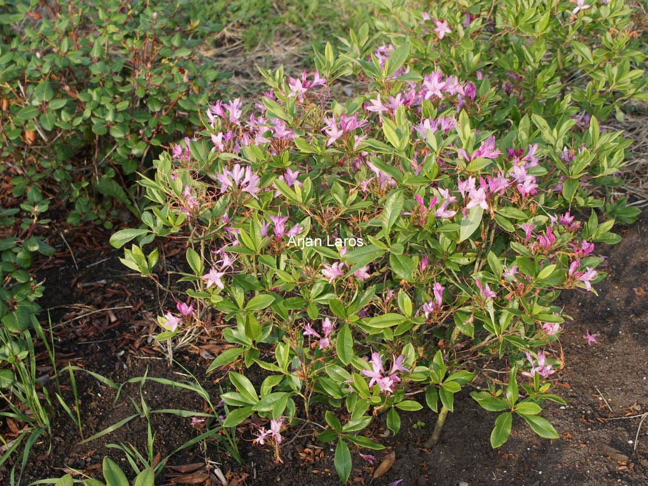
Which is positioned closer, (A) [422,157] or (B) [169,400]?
(A) [422,157]

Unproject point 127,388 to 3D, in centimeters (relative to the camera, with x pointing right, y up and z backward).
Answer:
(-79, -59, -253)

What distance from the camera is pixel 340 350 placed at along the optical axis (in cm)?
181

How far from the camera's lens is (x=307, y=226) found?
1935mm

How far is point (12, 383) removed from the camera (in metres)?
2.31

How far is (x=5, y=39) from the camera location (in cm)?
352

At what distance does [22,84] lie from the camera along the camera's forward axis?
10.8 ft

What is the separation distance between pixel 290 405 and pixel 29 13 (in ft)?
7.92

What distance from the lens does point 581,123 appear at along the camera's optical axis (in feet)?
10.0

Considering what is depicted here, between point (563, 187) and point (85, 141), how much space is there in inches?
93.9

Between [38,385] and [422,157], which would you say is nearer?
[422,157]

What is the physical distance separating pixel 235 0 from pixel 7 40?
195 cm

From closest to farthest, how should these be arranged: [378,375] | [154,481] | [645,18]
[378,375]
[154,481]
[645,18]

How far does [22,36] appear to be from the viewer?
338cm

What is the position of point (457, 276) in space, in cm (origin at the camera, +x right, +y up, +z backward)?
(44, -11, -205)

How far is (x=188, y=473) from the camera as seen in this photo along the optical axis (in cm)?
222

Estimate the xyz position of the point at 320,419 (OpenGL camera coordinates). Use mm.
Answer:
(-12, -684, -2428)

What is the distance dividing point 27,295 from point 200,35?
2880 mm

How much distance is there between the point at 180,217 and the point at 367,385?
745mm

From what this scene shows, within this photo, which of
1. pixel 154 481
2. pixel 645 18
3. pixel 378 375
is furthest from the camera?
pixel 645 18

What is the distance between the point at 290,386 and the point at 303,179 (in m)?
0.66

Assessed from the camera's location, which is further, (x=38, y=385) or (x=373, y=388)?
(x=38, y=385)

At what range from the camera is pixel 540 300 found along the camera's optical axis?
2.02 m
